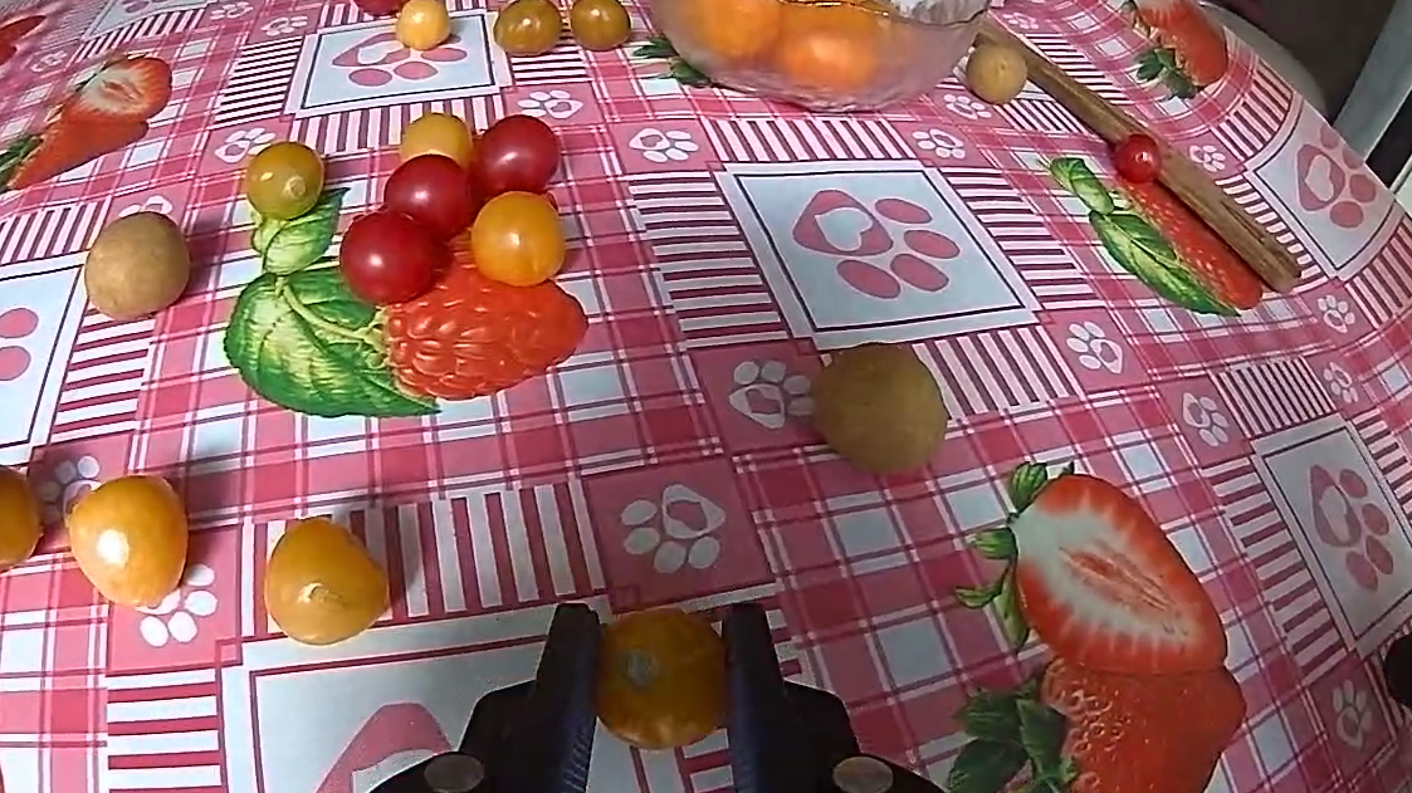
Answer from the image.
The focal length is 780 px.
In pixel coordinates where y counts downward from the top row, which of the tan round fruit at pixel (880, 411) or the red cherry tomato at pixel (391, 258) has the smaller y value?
The red cherry tomato.
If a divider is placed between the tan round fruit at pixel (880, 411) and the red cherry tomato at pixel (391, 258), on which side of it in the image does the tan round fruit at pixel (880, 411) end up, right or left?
Right.
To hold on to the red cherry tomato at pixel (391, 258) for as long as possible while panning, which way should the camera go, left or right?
Left.
